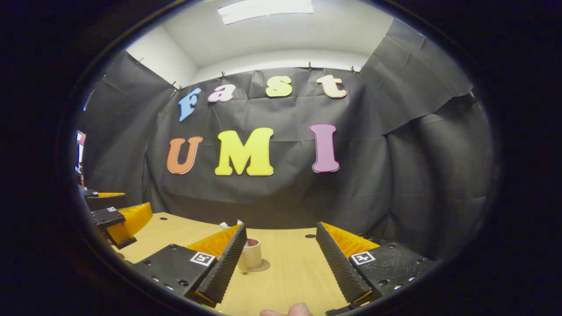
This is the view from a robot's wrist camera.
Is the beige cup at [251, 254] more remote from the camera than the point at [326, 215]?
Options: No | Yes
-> No
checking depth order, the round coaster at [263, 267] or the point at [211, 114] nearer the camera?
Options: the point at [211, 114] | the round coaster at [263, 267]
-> the round coaster at [263, 267]
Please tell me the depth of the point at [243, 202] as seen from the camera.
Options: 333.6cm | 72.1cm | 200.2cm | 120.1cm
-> 72.1cm
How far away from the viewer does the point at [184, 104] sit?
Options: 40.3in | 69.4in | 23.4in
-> 40.3in
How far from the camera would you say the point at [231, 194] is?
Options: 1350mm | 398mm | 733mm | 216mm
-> 733mm
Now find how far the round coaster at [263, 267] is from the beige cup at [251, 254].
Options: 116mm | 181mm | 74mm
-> 74mm
